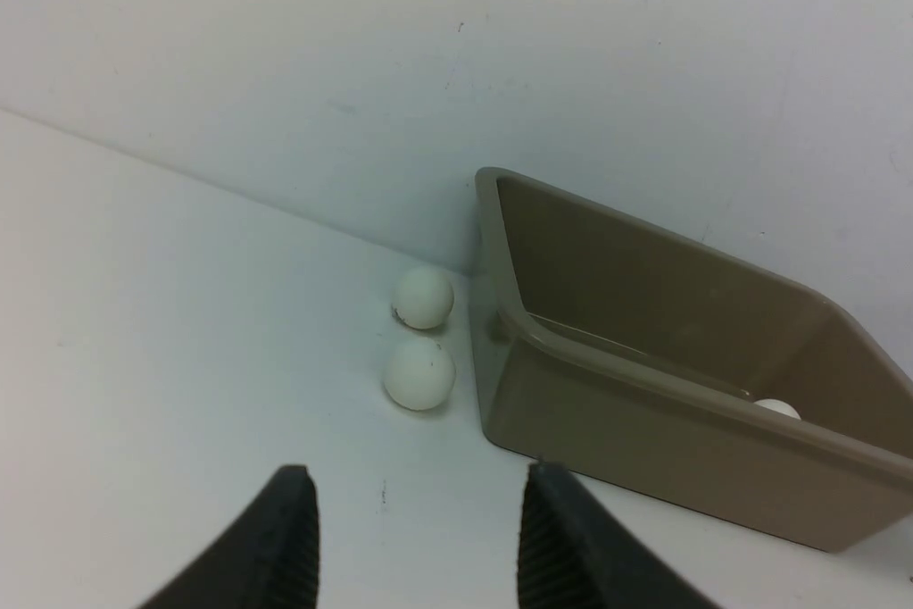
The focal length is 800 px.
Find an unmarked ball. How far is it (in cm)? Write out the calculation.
Position in the image: (422, 367)
Endpoints: (404, 407), (436, 342)
Span in pixels = √((436 − 404)² + (407 − 342)²) = 72 px
Physical span ≈ 4.0 cm
Depth = focal length × physical span ÷ span in pixels = 800 × 4.0 ÷ 72 = 44.4 cm
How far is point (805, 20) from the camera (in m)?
0.53
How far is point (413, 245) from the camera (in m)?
0.61
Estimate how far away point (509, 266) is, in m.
0.42
